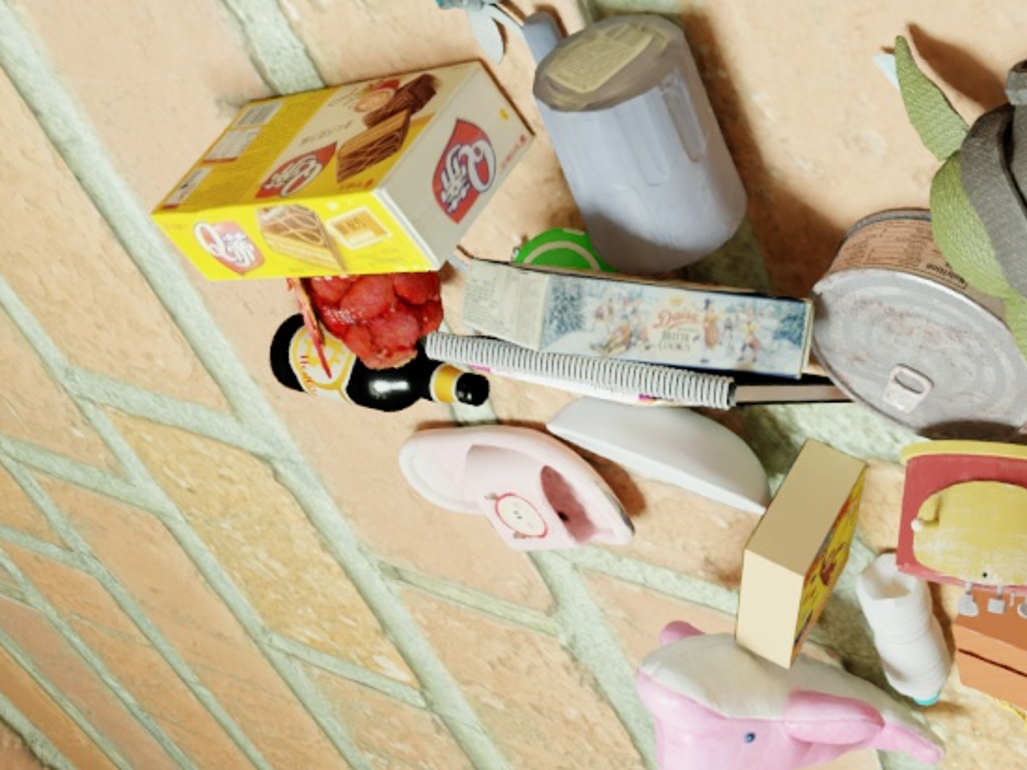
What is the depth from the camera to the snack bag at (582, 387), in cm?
103.9
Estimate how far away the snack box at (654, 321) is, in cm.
90.3
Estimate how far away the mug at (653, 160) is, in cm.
86.9
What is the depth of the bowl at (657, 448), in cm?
107.1
